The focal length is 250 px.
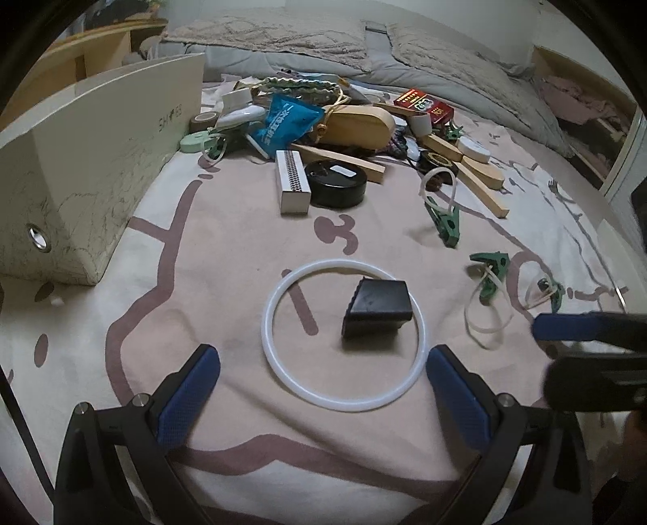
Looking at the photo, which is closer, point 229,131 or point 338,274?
point 338,274

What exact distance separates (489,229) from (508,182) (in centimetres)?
18.2

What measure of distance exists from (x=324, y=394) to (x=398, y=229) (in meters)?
0.121

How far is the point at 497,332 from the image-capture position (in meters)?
0.124

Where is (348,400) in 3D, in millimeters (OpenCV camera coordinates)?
(12, 54, 98)

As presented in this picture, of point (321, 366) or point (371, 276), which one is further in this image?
point (371, 276)

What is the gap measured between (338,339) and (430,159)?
0.218 metres

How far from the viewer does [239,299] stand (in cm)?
12.2

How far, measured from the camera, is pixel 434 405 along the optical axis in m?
0.096

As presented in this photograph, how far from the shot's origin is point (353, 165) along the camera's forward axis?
0.189 m

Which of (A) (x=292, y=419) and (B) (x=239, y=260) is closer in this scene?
(A) (x=292, y=419)

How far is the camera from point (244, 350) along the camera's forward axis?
107 mm

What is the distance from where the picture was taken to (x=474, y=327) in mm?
125

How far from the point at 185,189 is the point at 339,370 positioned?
0.582 feet

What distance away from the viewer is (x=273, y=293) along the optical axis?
12.6cm

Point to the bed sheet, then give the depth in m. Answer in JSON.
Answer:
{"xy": [227, 250], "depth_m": 0.140}

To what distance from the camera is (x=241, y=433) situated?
0.269ft

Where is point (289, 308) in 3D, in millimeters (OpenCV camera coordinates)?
(-16, 16, 123)
